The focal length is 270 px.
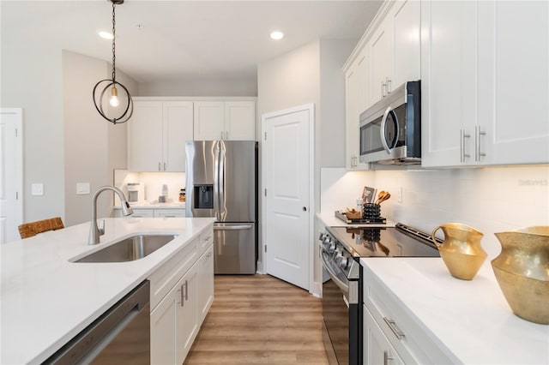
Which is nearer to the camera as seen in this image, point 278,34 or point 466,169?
point 466,169

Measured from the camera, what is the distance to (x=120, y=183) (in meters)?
3.95

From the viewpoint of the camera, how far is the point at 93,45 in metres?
3.24

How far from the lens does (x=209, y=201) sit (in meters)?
3.76

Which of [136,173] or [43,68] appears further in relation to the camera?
[136,173]

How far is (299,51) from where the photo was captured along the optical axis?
10.7ft

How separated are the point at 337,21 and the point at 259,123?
1.57 metres

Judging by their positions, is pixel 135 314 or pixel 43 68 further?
pixel 43 68

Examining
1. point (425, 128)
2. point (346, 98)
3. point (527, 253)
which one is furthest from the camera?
point (346, 98)

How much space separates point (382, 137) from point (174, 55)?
3095 millimetres

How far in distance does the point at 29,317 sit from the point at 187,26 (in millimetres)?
2850

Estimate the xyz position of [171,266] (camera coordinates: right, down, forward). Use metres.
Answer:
(-0.59, 0.48, 1.57)

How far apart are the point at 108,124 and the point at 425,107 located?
379 centimetres

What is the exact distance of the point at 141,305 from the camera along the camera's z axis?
1.18 m

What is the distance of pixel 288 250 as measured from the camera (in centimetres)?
335

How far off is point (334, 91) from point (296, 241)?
1.77m

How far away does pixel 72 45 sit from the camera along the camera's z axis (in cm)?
324

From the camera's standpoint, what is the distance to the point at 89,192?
3.56 meters

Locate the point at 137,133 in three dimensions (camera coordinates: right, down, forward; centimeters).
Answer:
(-207, -75, 413)

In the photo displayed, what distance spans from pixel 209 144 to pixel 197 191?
26.4 inches

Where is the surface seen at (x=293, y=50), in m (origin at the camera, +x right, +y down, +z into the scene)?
(0.24, -1.61, 3.34)

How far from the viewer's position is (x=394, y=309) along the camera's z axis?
1031mm

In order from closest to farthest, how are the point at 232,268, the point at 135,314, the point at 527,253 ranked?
1. the point at 527,253
2. the point at 135,314
3. the point at 232,268
